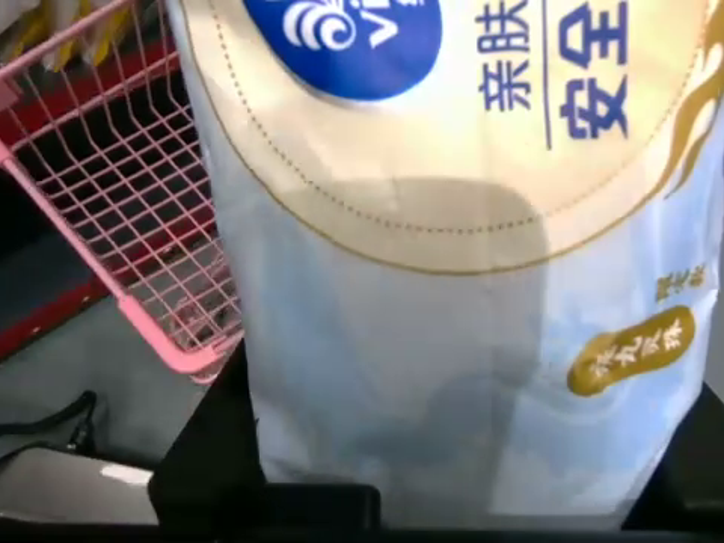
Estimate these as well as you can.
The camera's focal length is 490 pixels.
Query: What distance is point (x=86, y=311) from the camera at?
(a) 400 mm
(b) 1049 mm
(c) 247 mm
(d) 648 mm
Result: b
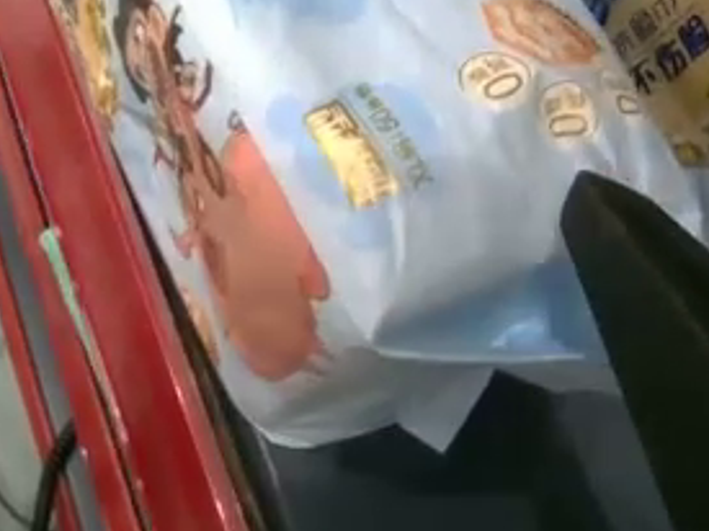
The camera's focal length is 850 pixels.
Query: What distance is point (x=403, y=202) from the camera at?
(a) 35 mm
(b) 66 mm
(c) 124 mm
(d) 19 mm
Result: c
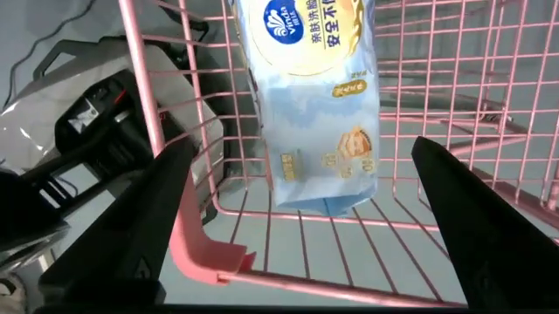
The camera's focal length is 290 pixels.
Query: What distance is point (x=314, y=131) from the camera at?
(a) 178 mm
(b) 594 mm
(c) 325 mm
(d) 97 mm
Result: a
